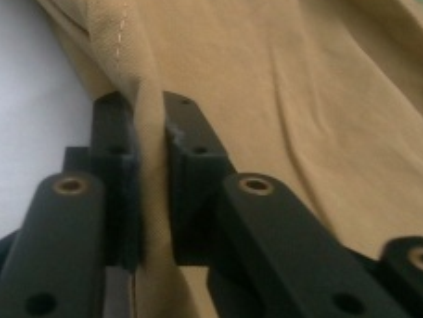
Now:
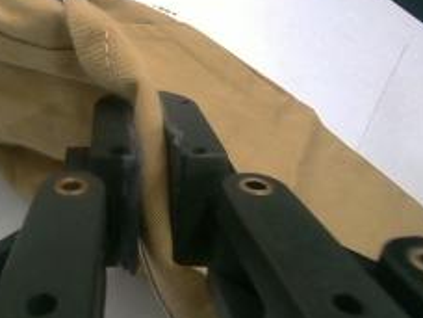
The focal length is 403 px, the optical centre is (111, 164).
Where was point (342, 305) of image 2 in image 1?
on the gripper
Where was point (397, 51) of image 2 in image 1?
out of view
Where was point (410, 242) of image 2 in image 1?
on the gripper
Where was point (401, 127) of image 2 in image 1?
out of view
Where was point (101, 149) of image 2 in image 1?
on the gripper
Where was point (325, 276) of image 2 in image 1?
on the gripper
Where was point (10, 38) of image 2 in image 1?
moved
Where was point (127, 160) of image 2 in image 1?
on the gripper
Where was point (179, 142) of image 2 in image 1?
on the gripper
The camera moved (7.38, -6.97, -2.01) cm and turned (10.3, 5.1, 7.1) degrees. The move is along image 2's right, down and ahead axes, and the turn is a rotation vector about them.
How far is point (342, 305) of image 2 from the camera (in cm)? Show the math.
Same point in image 1: it moves with the camera, so can't triangulate
Depth ~ 5.5 cm
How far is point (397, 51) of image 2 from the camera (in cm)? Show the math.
Same point in image 1: out of view, so can't triangulate
Depth ~ 35.9 cm
